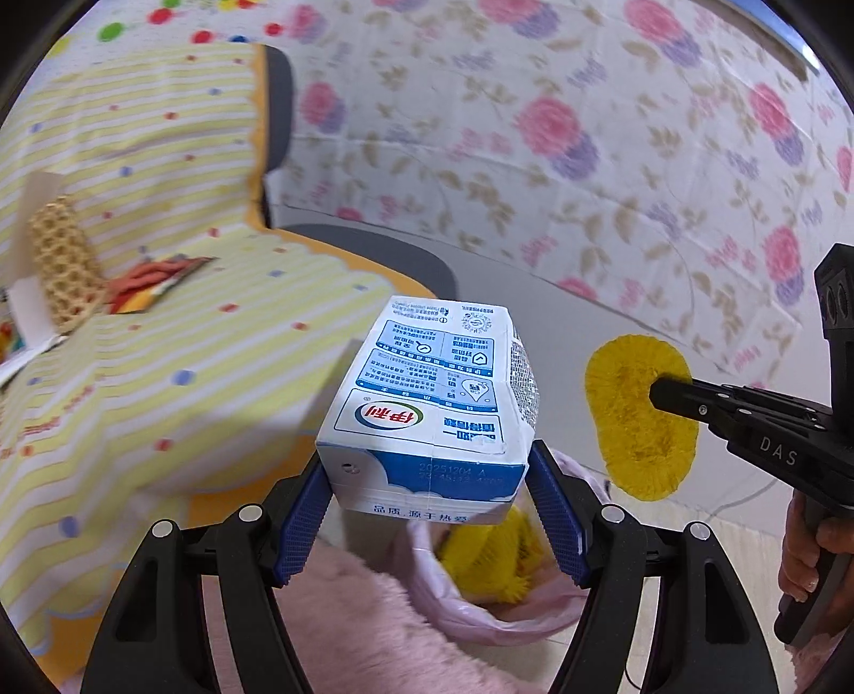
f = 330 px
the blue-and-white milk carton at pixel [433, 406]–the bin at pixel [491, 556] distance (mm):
439
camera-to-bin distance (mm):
433
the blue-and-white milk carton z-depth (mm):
106
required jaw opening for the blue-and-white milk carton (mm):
68
